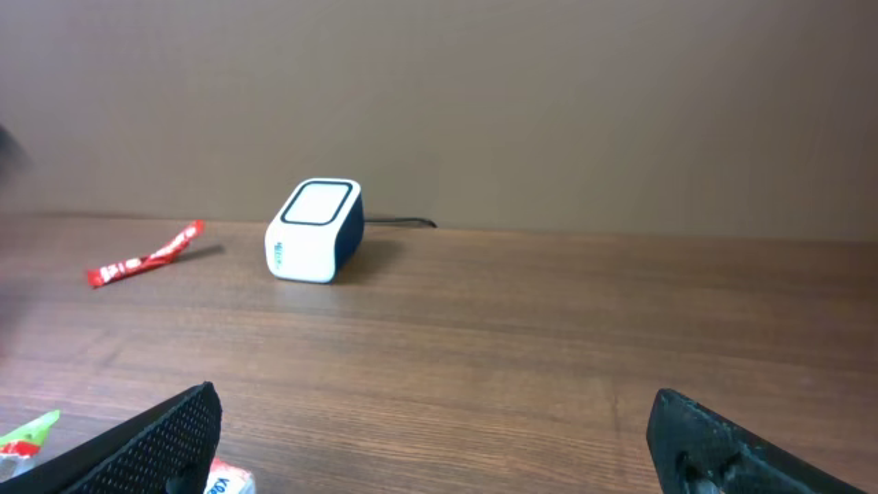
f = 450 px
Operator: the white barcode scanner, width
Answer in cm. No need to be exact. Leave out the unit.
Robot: 11
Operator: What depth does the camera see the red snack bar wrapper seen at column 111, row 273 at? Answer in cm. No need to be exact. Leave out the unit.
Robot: 55
